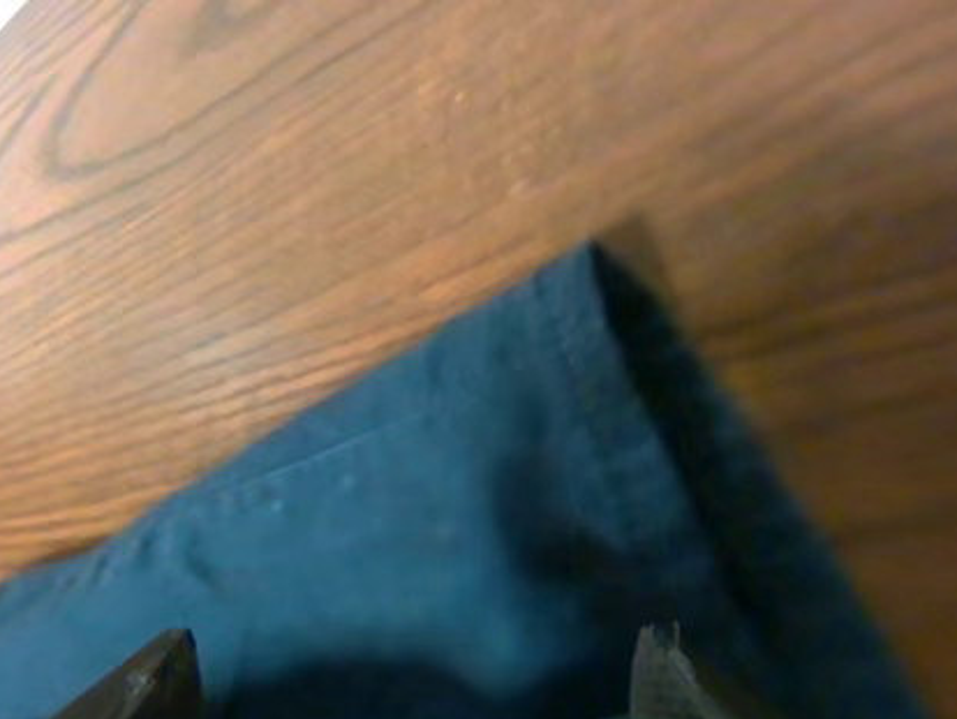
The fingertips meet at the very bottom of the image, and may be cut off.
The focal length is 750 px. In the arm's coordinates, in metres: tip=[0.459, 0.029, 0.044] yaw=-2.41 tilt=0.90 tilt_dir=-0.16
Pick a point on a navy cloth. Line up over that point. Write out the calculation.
Navy cloth: pixel (414, 569)
Going straight down, the gripper lands at: (589, 658)
Offset right in the image ≈ -0.037 m
Offset up in the image ≈ 0.016 m
Image right, in the arm's axes = (cos(yaw), sin(yaw)) = (cos(-2.41), sin(-2.41)) = (-0.744, -0.668)
Image up, in the arm's axes = (-sin(yaw), cos(yaw)) = (0.668, -0.744)
Move = offset right * image right + offset up * image up = -0.037 * (-0.744, -0.668) + 0.016 * (0.668, -0.744) = (0.038, 0.013) m
Goal = tip + move = (0.459, 0.029) + (0.038, 0.013) = (0.497, 0.042) m
Distance to move = sqrt(0.038^2 + 0.013^2) = 0.040 m
Lined up already (within 0.02 m)? 0.040 >= 0.02, so no
